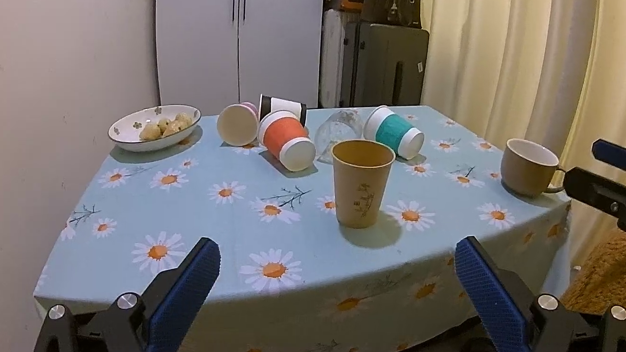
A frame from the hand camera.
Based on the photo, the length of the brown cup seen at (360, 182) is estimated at 10 centimeters.
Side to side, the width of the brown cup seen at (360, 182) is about 6 centimeters.
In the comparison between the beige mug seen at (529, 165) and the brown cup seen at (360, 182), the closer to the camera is the brown cup.
